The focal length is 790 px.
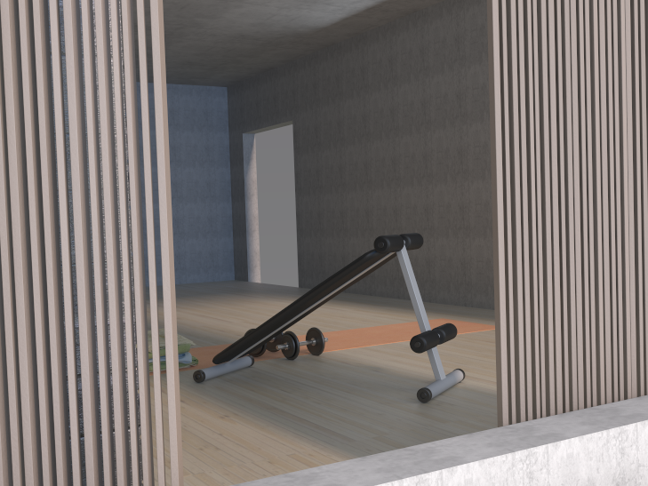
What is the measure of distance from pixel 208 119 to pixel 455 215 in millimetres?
5084

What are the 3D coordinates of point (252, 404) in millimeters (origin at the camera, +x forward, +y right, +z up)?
(3576, -324, -738)

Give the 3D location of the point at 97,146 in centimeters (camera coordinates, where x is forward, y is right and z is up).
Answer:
(160, -46, 20)

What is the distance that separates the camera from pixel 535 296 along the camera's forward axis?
86.9 inches

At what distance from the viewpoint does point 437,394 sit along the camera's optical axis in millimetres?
3598

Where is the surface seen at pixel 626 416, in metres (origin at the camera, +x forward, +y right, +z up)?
(2.18, 0.83, -0.48)

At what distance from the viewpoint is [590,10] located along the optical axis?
233cm

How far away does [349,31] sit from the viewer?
822 cm

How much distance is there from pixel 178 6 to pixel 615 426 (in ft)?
19.5

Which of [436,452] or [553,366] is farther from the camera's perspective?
[553,366]

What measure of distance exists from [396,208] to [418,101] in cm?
108

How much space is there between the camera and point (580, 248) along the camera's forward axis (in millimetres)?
2328

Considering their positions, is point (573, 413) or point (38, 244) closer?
point (38, 244)

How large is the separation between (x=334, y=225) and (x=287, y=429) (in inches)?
232

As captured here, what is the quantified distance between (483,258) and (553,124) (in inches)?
186

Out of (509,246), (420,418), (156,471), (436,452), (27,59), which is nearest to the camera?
(27,59)

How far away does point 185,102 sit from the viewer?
11.0 m

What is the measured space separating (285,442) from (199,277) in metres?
8.30

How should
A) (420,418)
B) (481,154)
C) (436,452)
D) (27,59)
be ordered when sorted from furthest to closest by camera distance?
(481,154)
(420,418)
(436,452)
(27,59)

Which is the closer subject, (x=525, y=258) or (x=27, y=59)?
(x=27, y=59)

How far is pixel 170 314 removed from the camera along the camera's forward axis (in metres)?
1.65

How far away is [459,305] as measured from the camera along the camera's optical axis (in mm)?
7186

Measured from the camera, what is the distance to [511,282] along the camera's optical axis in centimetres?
216
